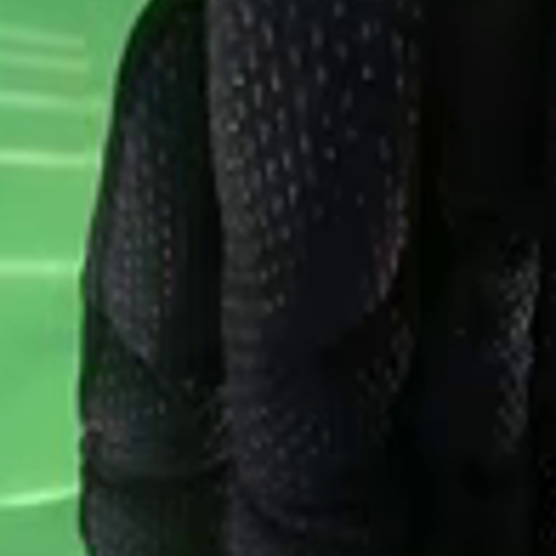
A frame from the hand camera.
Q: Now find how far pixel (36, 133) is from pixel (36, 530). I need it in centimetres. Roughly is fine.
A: roughly 46 centimetres
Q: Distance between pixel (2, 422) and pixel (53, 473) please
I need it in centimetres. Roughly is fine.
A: roughly 11 centimetres
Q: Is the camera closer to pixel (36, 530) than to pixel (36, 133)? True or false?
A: false
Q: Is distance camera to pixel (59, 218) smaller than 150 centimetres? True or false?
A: true
